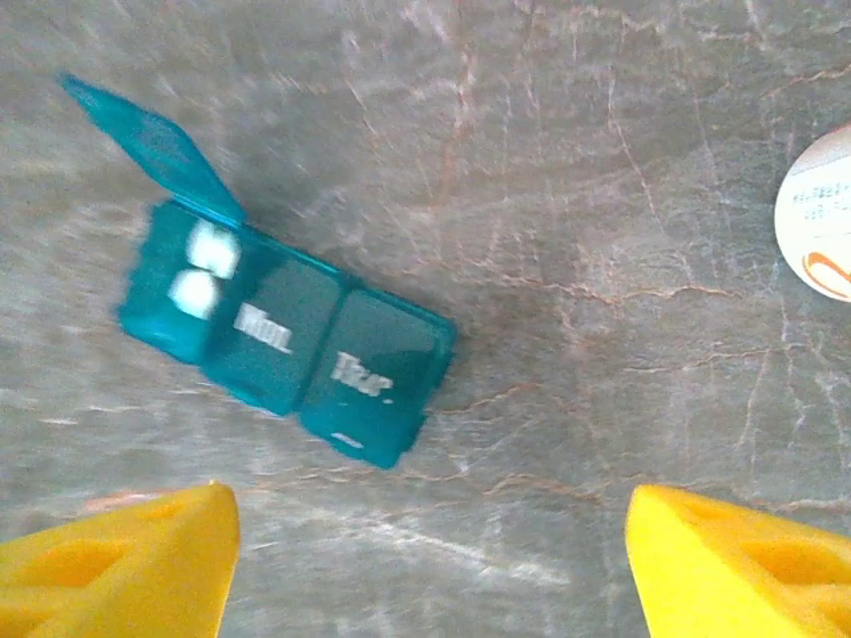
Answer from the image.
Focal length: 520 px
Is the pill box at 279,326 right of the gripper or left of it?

Left.

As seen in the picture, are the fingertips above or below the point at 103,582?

Above.

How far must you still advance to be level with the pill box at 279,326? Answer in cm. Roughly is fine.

~5 cm.

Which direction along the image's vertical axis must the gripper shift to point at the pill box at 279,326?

Up.

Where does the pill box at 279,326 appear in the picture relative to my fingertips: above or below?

Above.

